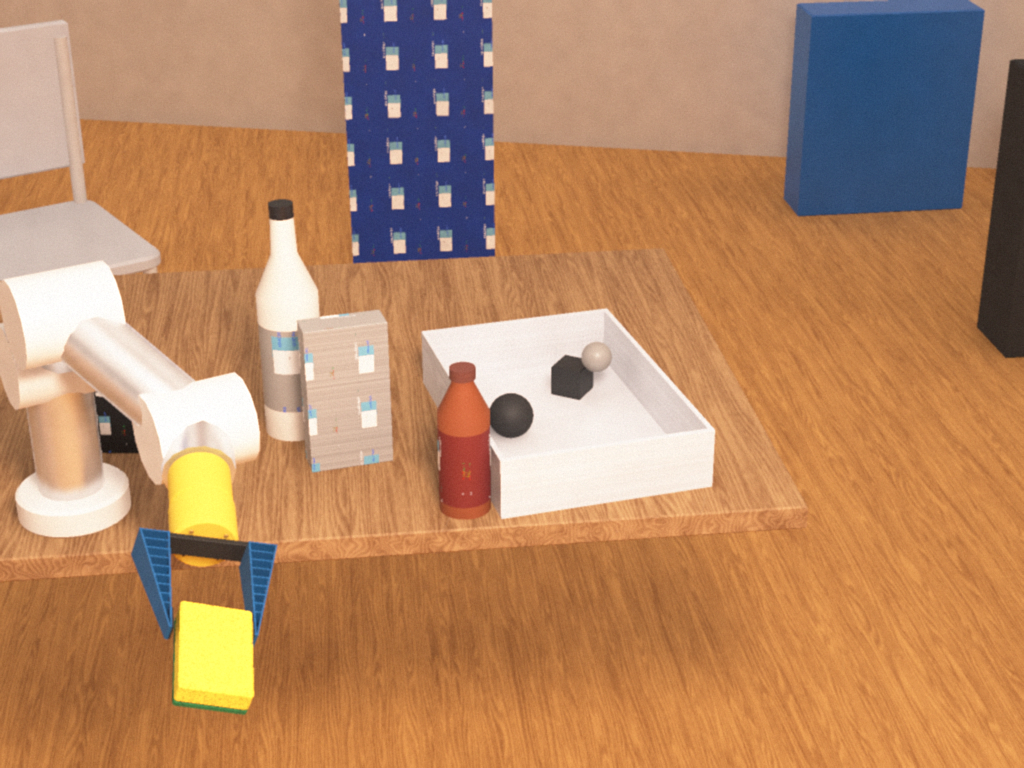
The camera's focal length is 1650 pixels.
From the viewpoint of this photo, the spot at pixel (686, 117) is 533cm away.
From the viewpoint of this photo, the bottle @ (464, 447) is 185cm away.
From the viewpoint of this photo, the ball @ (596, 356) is 213cm away.
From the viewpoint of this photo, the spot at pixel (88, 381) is 173cm away.
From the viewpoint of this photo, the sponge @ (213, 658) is 148cm away.
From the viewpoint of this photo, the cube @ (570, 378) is 216cm away.
